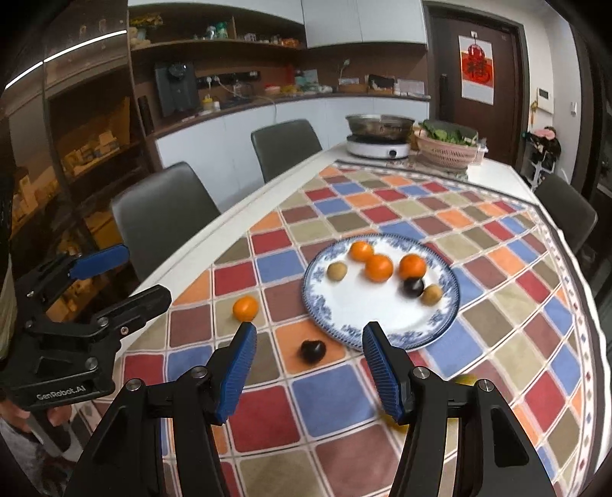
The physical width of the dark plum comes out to three centimetres.
